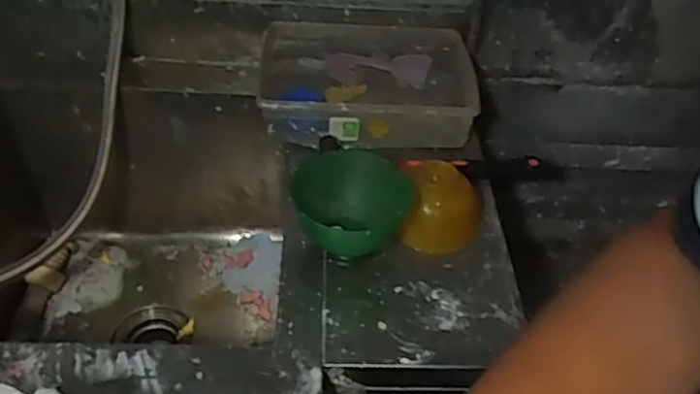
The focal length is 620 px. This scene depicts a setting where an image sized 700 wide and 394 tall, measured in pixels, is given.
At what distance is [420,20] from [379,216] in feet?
1.092

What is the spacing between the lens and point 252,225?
103.0 centimetres

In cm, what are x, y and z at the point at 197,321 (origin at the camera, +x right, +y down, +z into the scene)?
(-22.6, 18.5, 92.4)

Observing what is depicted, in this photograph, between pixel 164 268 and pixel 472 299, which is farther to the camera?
pixel 164 268

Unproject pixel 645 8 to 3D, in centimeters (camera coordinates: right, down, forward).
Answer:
(39.4, -25.2, 83.3)

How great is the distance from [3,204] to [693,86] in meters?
1.023

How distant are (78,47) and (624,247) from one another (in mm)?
764

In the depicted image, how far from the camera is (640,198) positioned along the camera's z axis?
104.4 cm

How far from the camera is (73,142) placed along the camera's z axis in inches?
34.11

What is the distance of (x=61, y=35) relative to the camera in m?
0.847

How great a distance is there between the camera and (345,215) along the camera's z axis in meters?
0.669

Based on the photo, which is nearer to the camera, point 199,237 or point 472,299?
point 472,299

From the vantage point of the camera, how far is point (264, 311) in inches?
36.72

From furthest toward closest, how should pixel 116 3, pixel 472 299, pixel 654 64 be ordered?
pixel 654 64, pixel 116 3, pixel 472 299

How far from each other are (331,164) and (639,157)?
0.515 m

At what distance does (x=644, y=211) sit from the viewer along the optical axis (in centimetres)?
106.2

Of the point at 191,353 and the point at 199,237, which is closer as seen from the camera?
the point at 191,353

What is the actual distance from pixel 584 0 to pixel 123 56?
61.3cm

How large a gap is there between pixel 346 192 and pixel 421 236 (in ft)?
0.307

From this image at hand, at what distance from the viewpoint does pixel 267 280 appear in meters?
0.979

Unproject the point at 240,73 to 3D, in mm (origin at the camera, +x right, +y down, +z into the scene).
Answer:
(-154, -174, 879)

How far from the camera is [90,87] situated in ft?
2.697

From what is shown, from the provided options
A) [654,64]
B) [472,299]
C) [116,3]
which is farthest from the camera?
[654,64]
